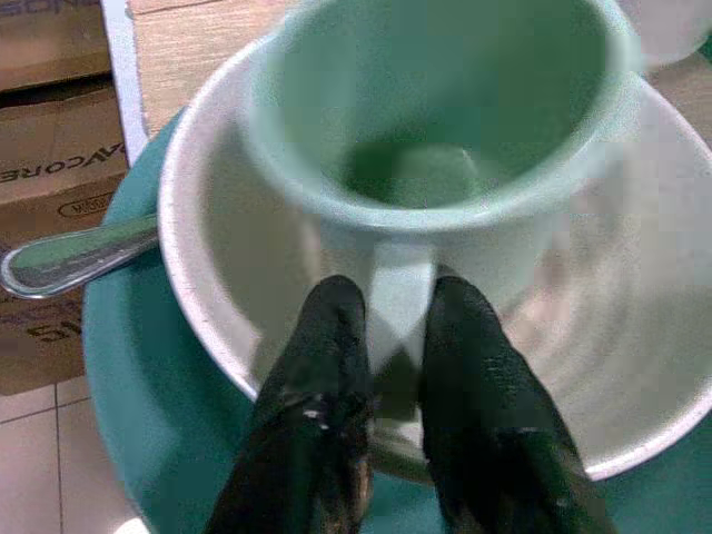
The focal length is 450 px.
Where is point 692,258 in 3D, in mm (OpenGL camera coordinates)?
(88, 1, -117)

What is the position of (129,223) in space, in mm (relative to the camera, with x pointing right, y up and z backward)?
(-71, 13, -141)

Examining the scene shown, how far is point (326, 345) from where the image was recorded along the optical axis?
0.069m

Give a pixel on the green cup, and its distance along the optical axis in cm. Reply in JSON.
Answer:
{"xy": [445, 134], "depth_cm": 14.3}

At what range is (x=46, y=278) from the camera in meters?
0.134

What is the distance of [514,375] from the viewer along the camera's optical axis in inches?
2.51

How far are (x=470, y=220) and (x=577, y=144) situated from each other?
0.022m

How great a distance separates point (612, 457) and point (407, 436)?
4.3cm

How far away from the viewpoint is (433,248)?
8.4 centimetres

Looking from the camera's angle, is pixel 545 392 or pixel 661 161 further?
pixel 661 161

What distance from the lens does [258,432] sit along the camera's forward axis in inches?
2.42

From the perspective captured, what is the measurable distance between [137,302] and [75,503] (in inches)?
30.69

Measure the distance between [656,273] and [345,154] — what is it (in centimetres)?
9.3

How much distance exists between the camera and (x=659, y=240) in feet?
0.409

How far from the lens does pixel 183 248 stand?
10.4cm

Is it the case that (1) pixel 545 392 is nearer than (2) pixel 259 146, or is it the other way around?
(1) pixel 545 392

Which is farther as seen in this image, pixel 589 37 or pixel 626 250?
pixel 626 250

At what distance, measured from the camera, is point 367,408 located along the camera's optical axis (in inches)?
2.65
